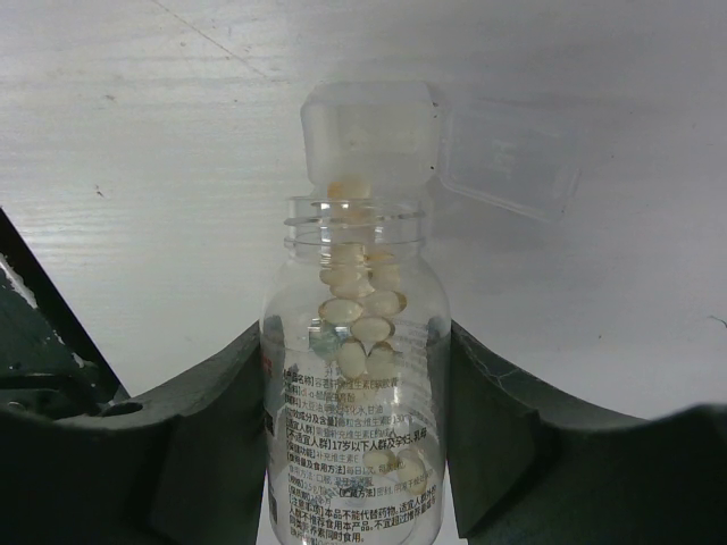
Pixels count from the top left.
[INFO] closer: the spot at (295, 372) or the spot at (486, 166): the spot at (295, 372)
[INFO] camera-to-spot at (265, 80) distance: 0.14 m
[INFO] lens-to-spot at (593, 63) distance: 0.13 m
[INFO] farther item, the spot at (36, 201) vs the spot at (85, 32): the spot at (36, 201)
